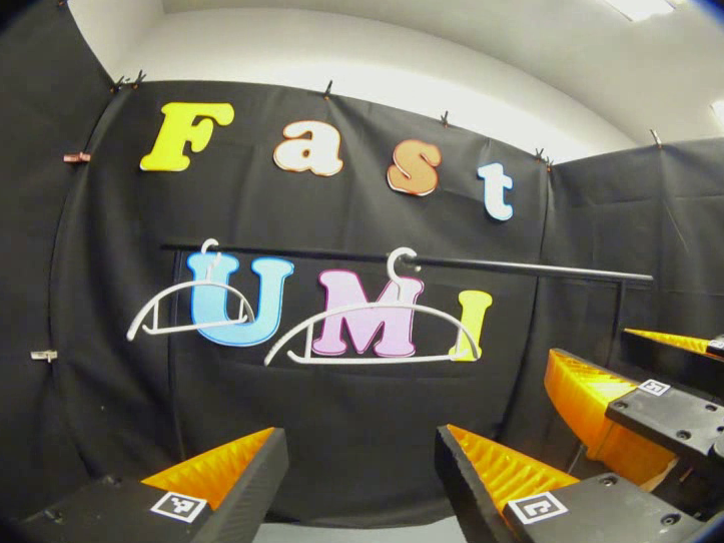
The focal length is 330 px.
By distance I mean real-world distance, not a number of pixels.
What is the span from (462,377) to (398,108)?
1179 mm

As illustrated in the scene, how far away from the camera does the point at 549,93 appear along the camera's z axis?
5.197 feet

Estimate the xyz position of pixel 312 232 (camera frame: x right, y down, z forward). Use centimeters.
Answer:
(-15.6, -14.0, 100.1)

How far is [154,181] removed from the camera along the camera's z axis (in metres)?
0.854

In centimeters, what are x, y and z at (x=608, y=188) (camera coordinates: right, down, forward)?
(102.1, -40.3, 100.0)

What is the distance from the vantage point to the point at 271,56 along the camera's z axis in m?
1.002

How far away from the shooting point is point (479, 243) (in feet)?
3.637

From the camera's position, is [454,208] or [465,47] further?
[465,47]

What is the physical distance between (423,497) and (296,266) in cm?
112.4

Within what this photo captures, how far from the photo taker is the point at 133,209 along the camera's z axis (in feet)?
2.728

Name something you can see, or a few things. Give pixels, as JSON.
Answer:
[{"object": "black rail", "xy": [524, 268]}]

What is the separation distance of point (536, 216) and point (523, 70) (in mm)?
1446

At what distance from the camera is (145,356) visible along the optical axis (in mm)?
834

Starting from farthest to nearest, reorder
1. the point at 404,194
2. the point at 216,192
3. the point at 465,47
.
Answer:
the point at 465,47 > the point at 404,194 > the point at 216,192

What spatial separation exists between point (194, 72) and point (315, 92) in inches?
20.88

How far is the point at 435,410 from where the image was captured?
1.002 meters

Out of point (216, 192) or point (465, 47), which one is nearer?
point (216, 192)

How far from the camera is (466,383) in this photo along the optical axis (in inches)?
40.97
